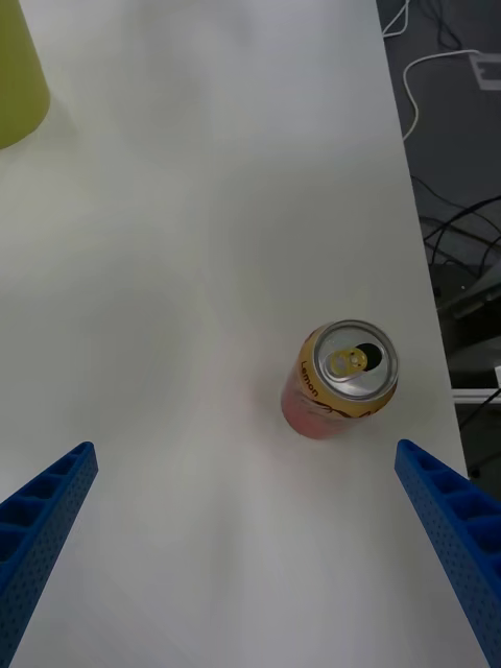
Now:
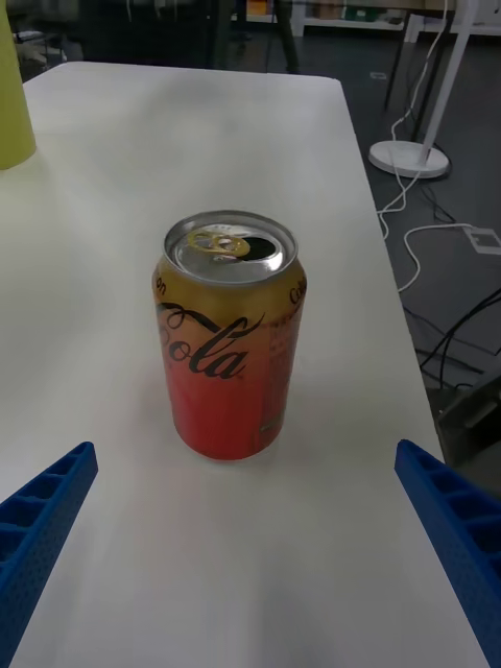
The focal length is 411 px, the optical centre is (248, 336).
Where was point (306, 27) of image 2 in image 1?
out of view
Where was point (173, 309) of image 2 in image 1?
[322, 406]
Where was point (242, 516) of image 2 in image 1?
[336, 474]
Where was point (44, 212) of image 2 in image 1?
[98, 194]
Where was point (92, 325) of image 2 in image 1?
[192, 330]
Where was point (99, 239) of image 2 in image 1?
[163, 228]
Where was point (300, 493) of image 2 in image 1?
[369, 455]
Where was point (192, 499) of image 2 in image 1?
[304, 466]
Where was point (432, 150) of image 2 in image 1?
out of view
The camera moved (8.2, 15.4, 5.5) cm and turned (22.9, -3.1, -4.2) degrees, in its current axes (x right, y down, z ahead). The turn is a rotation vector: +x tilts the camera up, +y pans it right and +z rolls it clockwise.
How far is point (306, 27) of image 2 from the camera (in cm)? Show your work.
In image 1: out of view, so can't triangulate
Depth ~ 510.6 cm
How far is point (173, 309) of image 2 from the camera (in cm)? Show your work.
In image 1: (322, 406)
Lens distortion: small
Corrected for the turn = (322, 406) rotated by (-22.9, 3.1, 4.2) degrees = (347, 608)
Parallax in y = 608 - 309 = 299 px
Pixels from centre = 608 - 336 = 272 px
Depth = (focal length * move down - pixels from centre * move ahead) / parallax = (411 * 15.4 - 272 * 5.5) / 299 = (6329.4 - 1496) / 299 = 4833.4 / 299 = 16.2 cm
